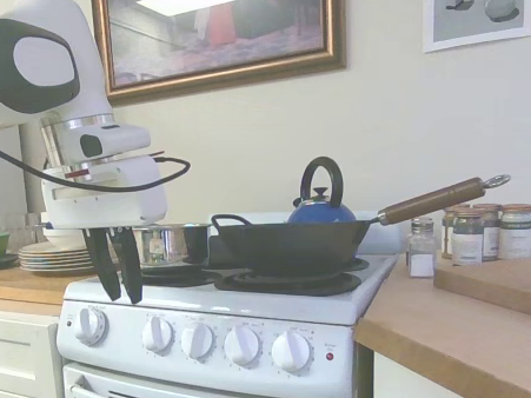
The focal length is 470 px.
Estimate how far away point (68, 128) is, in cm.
50.6
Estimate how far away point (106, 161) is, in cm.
49.3
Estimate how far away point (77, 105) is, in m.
0.502
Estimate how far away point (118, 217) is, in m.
0.523
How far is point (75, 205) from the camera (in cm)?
57.0
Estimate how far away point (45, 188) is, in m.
0.603
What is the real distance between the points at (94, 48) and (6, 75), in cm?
13.8
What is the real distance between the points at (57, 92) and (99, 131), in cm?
6.6
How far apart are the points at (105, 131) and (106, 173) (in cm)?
4.5
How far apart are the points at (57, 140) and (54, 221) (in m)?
0.136
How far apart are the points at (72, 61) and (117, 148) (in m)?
0.096
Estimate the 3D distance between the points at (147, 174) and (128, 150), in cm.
3.2
